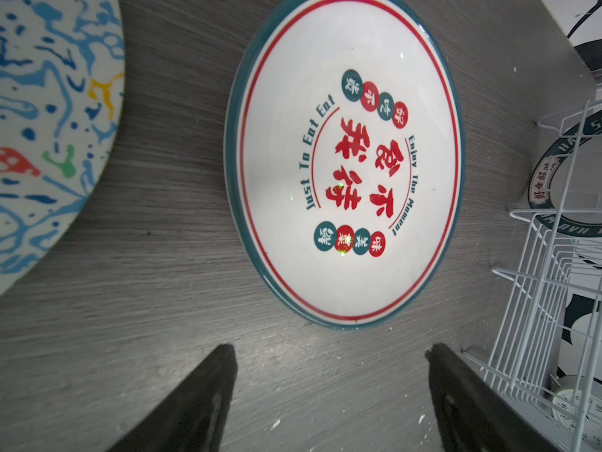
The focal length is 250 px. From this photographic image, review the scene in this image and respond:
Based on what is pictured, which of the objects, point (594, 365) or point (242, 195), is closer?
point (242, 195)

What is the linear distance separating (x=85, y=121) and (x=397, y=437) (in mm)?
348

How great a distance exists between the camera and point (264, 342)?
179 mm

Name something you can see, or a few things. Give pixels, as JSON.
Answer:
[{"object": "multicolour squiggle plate", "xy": [29, 136]}]

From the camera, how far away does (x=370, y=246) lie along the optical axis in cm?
19.1

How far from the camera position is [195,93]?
0.141 metres

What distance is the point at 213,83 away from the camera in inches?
5.68

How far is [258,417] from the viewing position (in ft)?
0.602

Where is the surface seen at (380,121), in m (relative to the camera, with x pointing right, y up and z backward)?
(0.060, 0.073, -0.180)

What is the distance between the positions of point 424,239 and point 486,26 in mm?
248

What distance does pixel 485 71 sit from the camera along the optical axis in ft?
0.867

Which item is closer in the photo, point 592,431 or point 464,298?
point 464,298

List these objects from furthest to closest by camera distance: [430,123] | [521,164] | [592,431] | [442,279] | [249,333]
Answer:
[592,431] → [521,164] → [442,279] → [430,123] → [249,333]

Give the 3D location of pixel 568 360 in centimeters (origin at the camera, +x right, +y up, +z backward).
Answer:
(64.7, -30.7, -55.1)

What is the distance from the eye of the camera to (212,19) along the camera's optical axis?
0.140 metres

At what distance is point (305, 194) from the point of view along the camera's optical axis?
15.9 cm

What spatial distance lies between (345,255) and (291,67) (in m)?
0.116

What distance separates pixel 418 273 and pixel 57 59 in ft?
0.779
